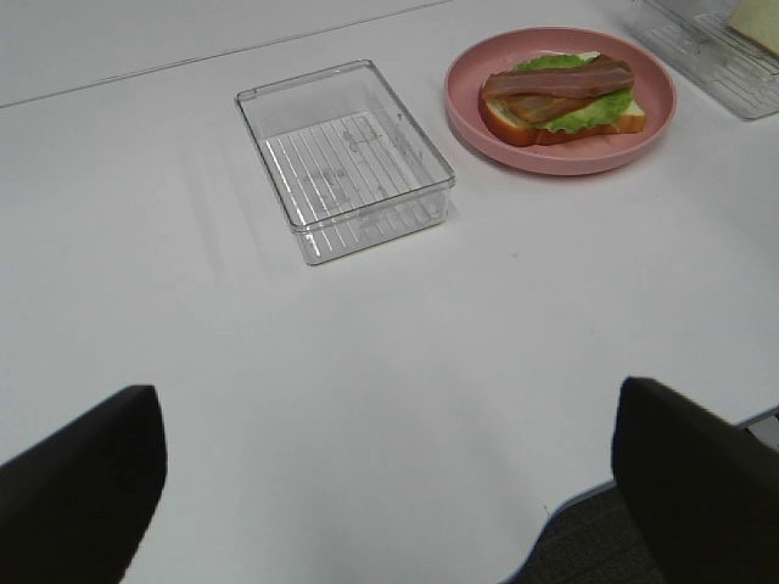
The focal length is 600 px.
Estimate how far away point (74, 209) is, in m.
0.52
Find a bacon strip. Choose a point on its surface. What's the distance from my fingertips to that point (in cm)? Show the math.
Where the fingertips would meet: pixel (386, 423), depth ≈ 12.1 cm
Bacon strip: pixel (604, 76), depth ≈ 54.9 cm
Forward = object depth - fingertip depth = 54.9 - 12.1 = 42.8 cm
Right of the fingertips ≈ 19.7 cm
Down from the fingertips ≈ -20.4 cm
Distance = sqrt(forward^2 + right^2 + down^2) = sqrt(42.8^2 + 19.7^2 + (-20.4)^2) = 51.3 cm
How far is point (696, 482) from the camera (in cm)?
9.4
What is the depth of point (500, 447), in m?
0.37
